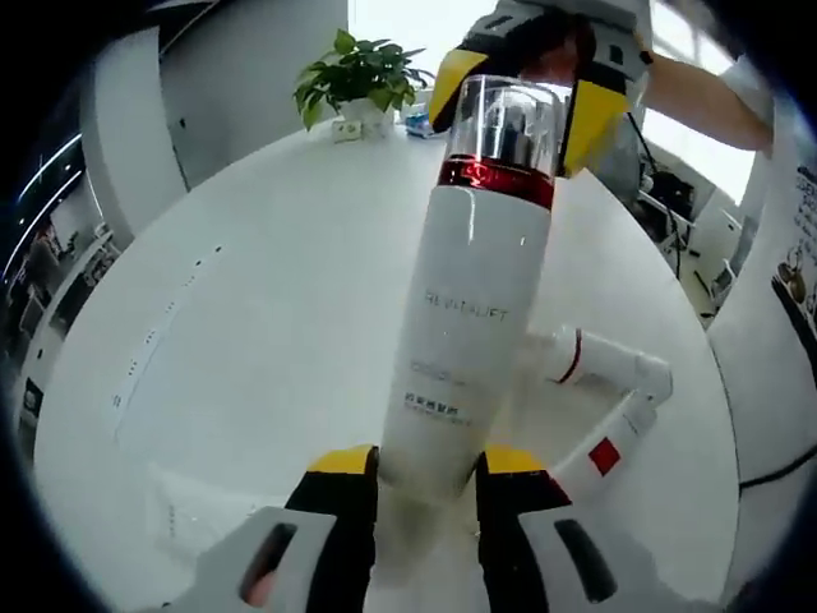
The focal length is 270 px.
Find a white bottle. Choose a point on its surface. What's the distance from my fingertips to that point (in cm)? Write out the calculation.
Where the fingertips would meet: pixel (415, 424), depth ~ 12.4 cm
White bottle: pixel (480, 256), depth ~ 6.9 cm
Ahead = object depth - fingertip depth = 6.9 - 12.4 = -5.5 cm
Right of the fingertips ~ 1.9 cm
Down from the fingertips ~ -6.8 cm
Total distance = sqrt(ahead**2 + right**2 + down**2) = sqrt((-5.5)**2 + 1.9**2 + (-6.8)**2) = 8.9 cm
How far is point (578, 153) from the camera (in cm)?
6.6
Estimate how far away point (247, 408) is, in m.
0.14
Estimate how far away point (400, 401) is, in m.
0.09
